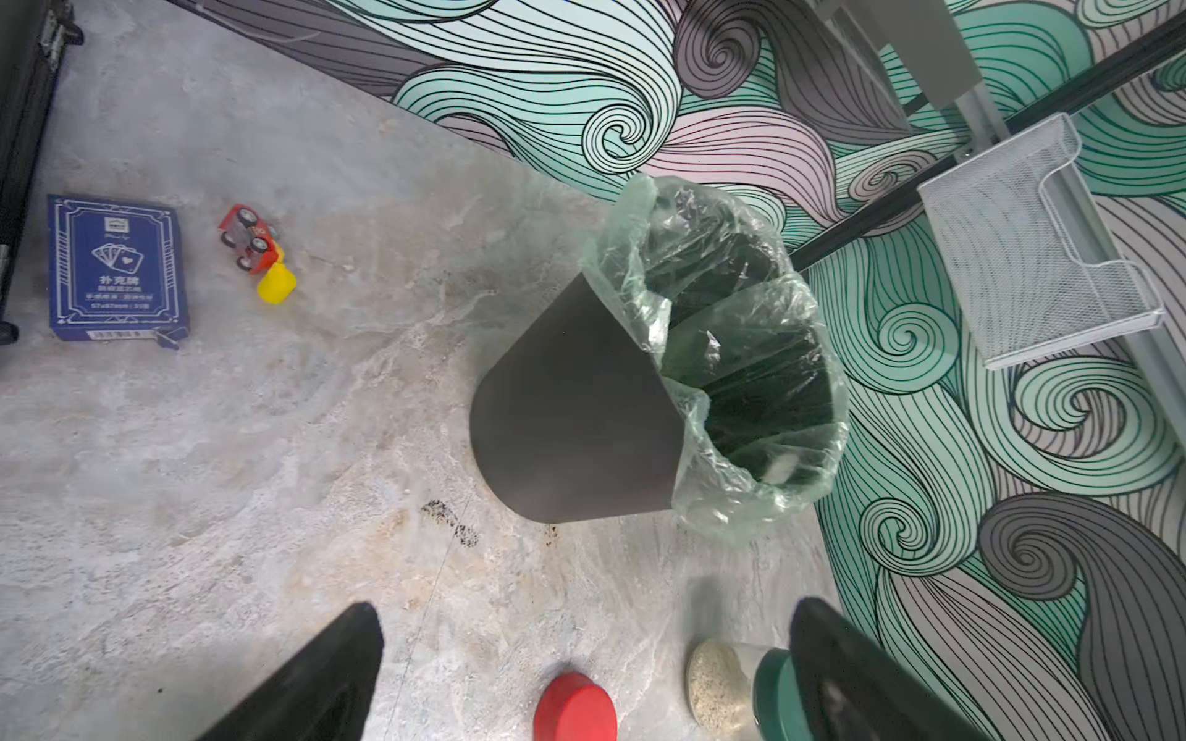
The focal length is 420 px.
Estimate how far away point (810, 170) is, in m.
0.672
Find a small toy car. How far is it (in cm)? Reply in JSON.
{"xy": [249, 235], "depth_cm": 32.4}
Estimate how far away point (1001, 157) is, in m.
0.559
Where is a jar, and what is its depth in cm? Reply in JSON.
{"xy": [743, 688], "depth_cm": 40.6}
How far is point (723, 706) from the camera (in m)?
0.416
